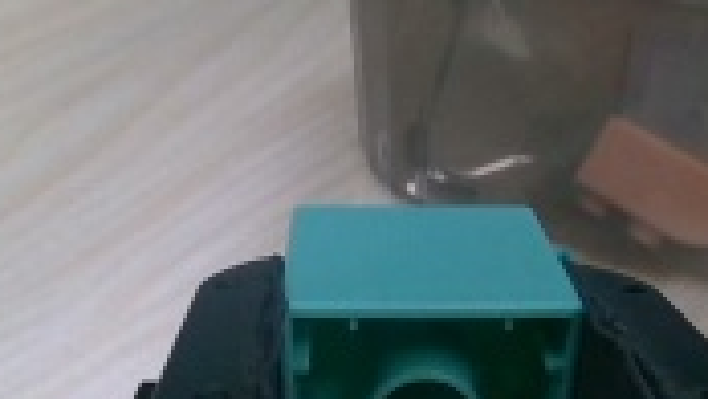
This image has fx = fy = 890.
> Camera-wise, the surface at (547, 299) or the surface at (177, 181), which is closer? Tell me briefly.
Closer: the surface at (547, 299)
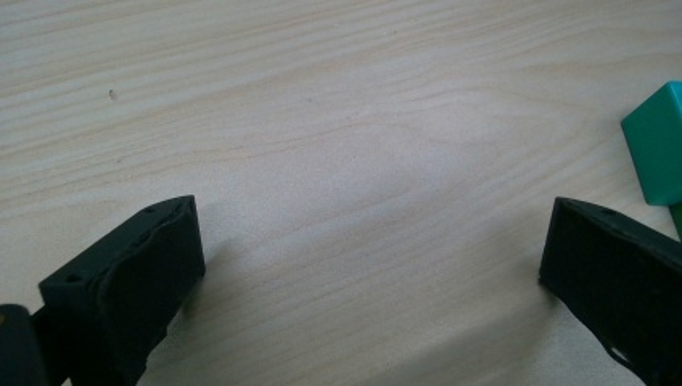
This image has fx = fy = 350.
> Camera-wise, the surface at (438, 253) or the surface at (637, 66), which is closer? Tell me briefly.
Closer: the surface at (438, 253)
